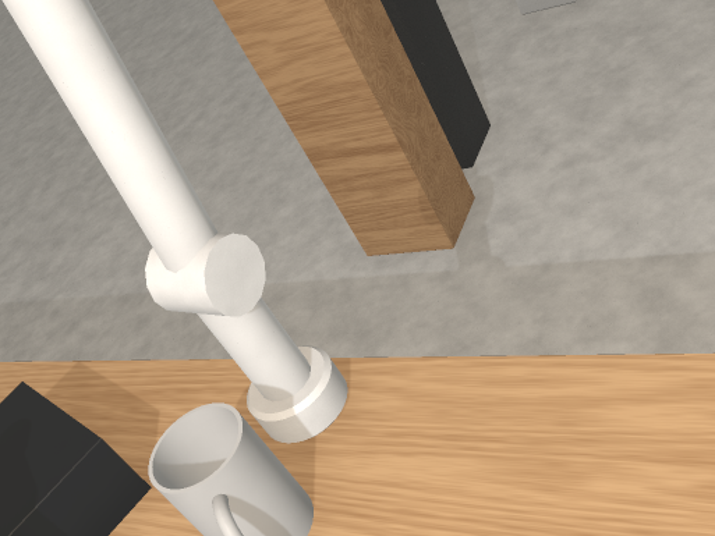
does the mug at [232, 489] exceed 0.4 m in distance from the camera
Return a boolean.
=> true
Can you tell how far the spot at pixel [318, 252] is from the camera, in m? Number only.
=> 2.07
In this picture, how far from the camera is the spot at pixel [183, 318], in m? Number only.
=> 2.13
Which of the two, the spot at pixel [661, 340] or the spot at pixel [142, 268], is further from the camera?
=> spot at pixel [142, 268]
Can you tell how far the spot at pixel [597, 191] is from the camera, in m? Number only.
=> 1.79
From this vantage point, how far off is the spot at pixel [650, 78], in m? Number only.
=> 1.98
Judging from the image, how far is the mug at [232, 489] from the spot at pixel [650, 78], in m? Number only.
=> 1.67
